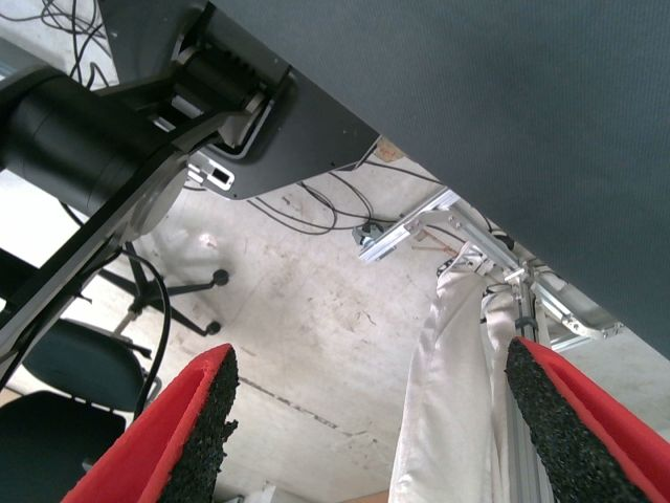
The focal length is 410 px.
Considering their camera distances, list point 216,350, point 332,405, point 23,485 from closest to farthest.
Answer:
point 216,350 < point 23,485 < point 332,405

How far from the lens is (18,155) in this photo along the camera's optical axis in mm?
410

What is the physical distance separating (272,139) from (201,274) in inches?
45.49

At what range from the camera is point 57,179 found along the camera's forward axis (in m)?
0.420

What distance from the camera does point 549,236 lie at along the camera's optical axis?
0.195 meters

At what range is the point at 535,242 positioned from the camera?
0.199m

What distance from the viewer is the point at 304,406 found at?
8.315 ft

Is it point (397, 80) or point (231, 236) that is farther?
point (231, 236)

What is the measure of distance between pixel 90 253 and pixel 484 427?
28.40 inches

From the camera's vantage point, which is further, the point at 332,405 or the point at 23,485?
the point at 332,405

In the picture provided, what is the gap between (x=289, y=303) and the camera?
6.028 feet

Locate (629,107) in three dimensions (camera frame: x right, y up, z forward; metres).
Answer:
(0.109, 0.056, 0.149)

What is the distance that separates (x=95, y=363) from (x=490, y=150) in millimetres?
1546

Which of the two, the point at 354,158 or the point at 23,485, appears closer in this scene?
the point at 354,158

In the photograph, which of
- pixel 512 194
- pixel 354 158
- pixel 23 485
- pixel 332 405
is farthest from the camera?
pixel 332 405

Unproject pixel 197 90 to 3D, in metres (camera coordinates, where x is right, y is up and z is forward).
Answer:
(-0.253, 0.302, 0.725)

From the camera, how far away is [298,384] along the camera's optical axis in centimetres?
235.1

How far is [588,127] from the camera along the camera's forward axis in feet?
0.514

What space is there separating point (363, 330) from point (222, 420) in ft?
5.828

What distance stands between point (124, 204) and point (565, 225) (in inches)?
15.06

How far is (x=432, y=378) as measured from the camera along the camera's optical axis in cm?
81.8

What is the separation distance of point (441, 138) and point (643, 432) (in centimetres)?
13.7

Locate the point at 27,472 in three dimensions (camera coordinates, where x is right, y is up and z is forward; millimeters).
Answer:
(-1031, -712, 1330)
